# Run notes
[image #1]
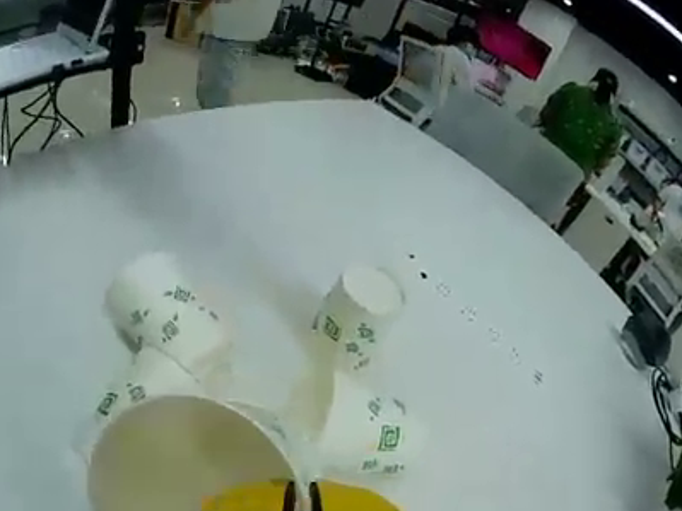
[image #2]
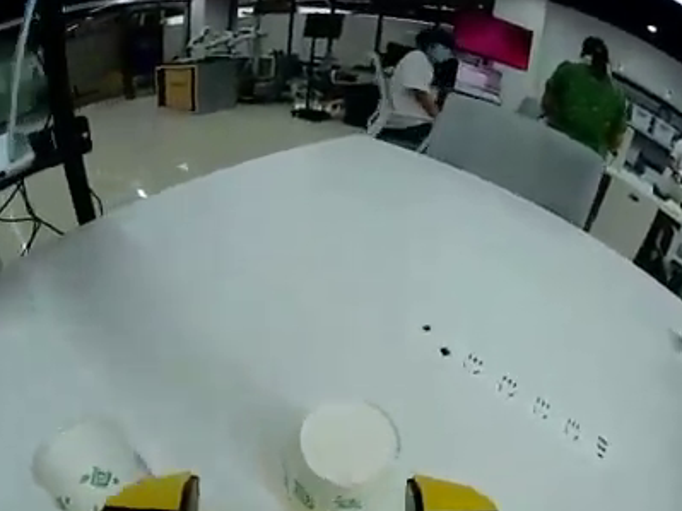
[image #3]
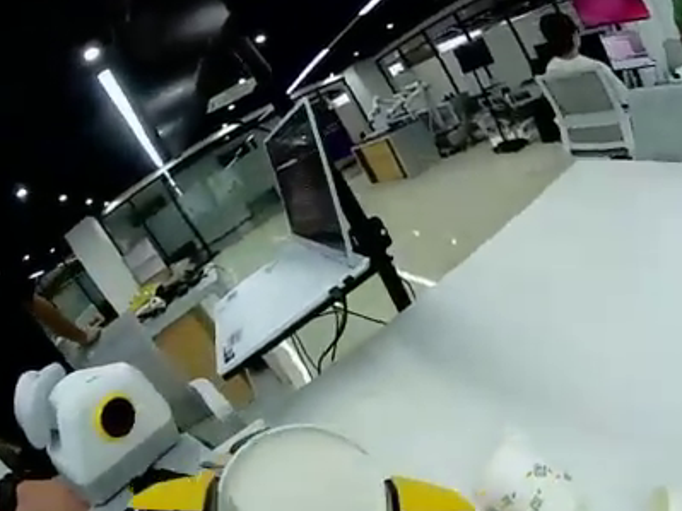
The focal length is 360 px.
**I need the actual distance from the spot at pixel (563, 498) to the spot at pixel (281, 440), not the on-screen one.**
It's about 0.8 feet.

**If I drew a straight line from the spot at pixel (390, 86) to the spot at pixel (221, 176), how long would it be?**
Straight line: 10.5 feet.

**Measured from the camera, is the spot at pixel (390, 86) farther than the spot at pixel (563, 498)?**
yep

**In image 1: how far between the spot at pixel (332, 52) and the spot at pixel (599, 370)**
My estimate is 15.0 feet.

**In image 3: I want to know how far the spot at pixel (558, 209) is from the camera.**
It's 2.3 feet away.

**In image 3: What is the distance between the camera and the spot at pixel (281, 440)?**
Somewhere near 0.3 feet.

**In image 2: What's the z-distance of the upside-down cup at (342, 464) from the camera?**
Approximately 0.5 feet.

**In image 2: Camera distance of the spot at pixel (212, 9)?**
14.8 feet from the camera.

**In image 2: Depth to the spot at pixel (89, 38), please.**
It's 12.1 feet away.

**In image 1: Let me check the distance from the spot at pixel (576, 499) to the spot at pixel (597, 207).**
The distance is about 7.6 feet.

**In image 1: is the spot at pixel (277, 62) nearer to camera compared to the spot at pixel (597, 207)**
nope

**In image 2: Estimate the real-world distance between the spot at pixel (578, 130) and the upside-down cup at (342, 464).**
It comes to 6.6 feet.

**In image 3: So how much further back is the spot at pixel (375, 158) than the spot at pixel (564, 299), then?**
It's 15.0 feet deeper.

